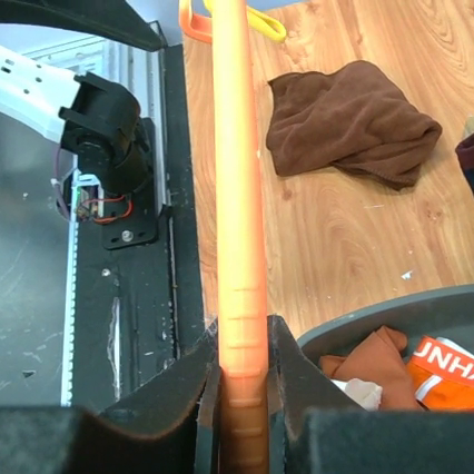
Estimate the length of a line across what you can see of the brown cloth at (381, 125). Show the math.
Physical size ≈ 21.1 cm
Edges: (273, 112), (441, 133)
Apparent size = sqrt((441 - 273)^2 + (133 - 112)^2) = 169 px
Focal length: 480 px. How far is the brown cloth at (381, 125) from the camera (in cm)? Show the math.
Depth = focal length * physical size / apparent size = 480 * 21.1 / 169 = 59.9 cm
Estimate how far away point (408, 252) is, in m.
0.529
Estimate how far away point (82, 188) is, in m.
0.640
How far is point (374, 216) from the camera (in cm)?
55.5
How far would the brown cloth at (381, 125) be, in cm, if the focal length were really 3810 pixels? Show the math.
Depth = focal length * physical size / apparent size = 3810 * 21.1 / 169 = 475.7 cm
